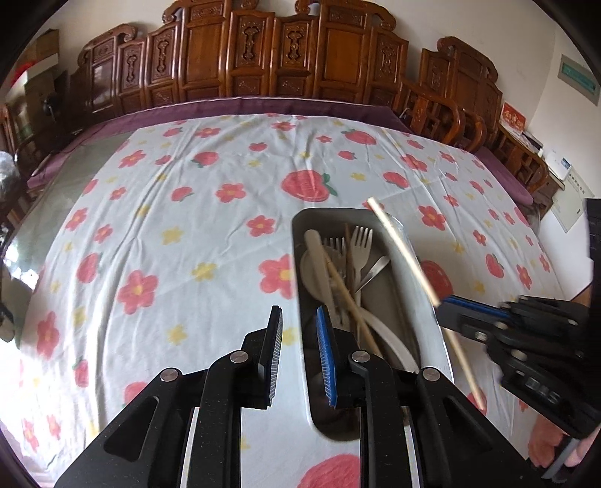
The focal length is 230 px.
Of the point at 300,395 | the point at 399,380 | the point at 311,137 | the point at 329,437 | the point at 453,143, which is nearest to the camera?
the point at 399,380

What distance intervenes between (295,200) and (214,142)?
9.57 inches

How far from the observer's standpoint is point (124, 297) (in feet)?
0.67

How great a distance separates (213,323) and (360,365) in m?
0.17

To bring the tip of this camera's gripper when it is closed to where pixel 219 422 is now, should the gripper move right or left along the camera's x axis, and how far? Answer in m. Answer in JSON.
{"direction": "left", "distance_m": 0.022}

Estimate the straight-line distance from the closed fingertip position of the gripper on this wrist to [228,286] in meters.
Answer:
0.12

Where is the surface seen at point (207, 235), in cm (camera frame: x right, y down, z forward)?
(-11.3, -2.4, 26.6)

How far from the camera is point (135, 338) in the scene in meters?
0.18

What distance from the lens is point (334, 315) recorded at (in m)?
0.20

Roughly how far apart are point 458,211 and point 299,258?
34.6 centimetres

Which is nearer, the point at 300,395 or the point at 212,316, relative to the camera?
the point at 300,395

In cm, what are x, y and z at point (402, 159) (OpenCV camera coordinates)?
(22.2, -20.9, 43.6)

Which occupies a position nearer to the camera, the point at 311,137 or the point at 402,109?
the point at 311,137

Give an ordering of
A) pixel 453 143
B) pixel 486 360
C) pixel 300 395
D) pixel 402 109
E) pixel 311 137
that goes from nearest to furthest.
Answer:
pixel 300 395
pixel 486 360
pixel 311 137
pixel 453 143
pixel 402 109

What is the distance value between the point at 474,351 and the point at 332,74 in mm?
1231

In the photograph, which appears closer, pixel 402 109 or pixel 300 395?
pixel 300 395

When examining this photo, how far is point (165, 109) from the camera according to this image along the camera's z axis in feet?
2.71

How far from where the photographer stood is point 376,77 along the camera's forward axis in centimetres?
88.6

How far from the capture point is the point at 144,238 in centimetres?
25.4

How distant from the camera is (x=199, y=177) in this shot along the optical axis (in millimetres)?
332

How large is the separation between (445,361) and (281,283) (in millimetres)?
177

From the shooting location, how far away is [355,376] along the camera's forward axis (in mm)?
74

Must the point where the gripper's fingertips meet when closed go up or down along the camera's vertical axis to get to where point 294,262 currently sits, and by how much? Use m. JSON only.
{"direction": "up", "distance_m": 0.029}

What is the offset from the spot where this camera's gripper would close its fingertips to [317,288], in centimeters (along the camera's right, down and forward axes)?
(1.7, -0.4, 8.0)

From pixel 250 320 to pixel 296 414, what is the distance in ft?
0.32

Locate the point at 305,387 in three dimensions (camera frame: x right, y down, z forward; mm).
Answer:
(4, 86, 134)

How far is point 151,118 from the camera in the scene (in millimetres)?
764
